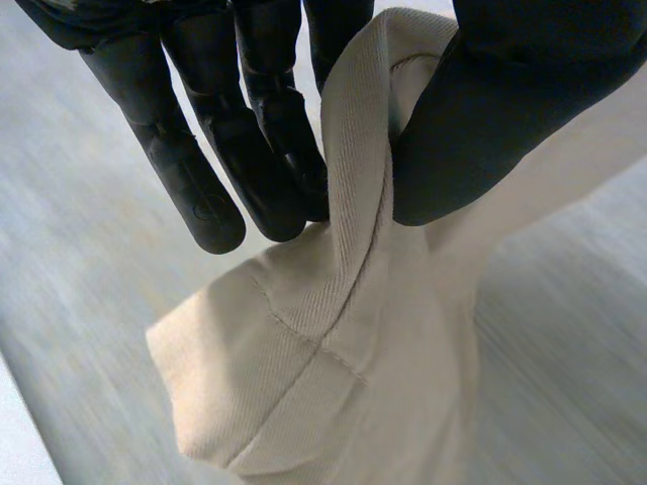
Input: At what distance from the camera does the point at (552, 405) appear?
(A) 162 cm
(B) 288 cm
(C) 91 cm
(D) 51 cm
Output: D
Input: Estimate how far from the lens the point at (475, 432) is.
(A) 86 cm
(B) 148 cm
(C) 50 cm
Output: C
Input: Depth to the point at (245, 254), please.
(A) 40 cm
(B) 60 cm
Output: B
